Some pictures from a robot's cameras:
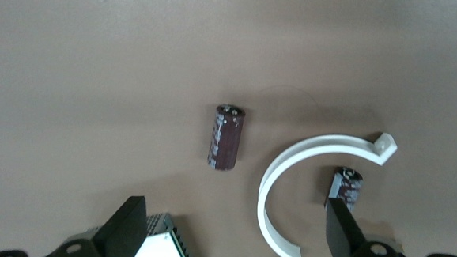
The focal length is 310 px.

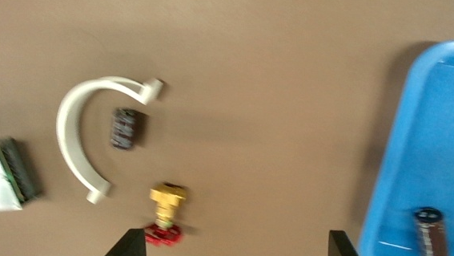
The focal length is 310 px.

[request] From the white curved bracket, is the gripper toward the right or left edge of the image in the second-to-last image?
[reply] left
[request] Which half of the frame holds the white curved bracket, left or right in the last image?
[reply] left
